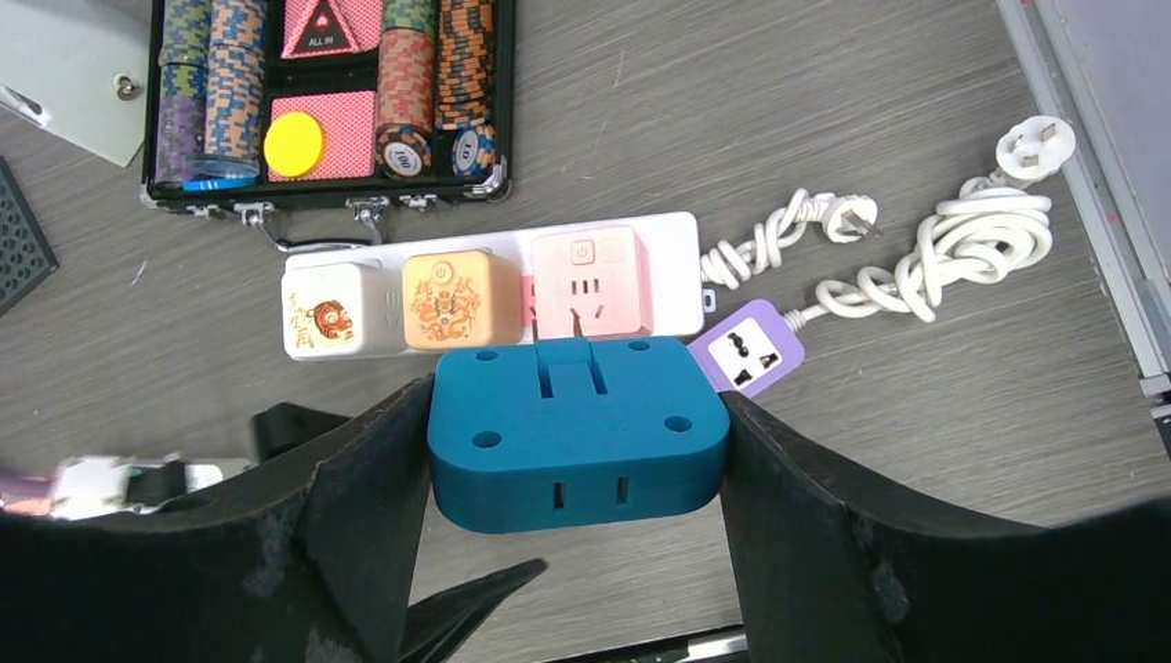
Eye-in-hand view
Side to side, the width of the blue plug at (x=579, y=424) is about 6.3 centimeters.
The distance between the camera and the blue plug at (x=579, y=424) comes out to 12.6 centimeters.
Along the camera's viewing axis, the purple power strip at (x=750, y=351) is 36.7 centimeters out.
